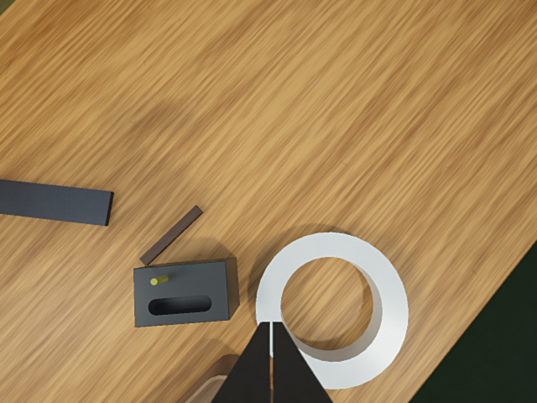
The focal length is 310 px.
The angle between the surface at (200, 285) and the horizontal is 0 deg.
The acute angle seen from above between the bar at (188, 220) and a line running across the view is 44 deg.
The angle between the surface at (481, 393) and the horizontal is 90 deg.
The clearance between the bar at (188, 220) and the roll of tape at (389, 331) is 3 inches.
